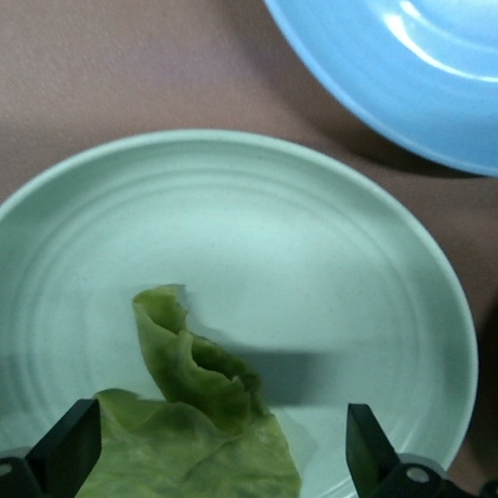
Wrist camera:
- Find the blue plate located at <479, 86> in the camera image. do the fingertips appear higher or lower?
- Lower.
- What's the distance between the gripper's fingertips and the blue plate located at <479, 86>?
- Roughly 15.0 cm.
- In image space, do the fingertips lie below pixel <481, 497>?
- No.
